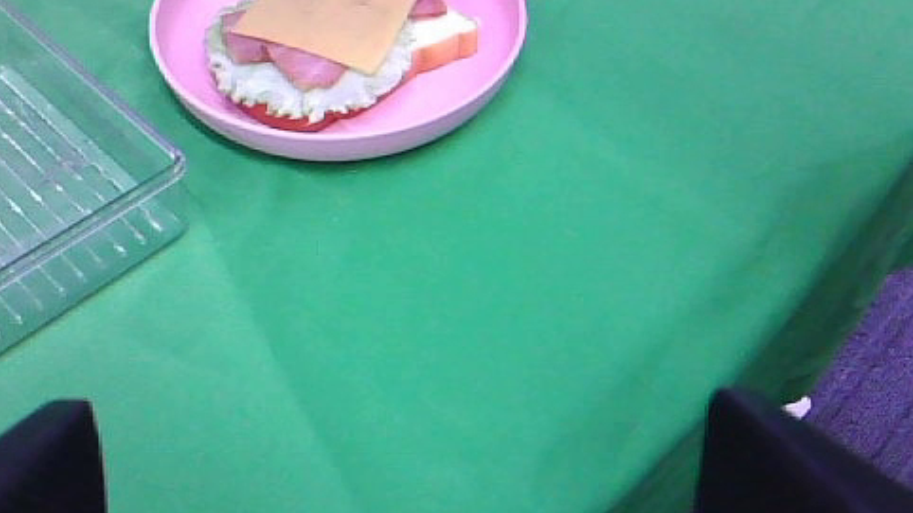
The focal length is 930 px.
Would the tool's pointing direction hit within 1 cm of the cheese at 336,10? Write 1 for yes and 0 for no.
0
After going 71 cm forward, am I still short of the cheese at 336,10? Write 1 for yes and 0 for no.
0
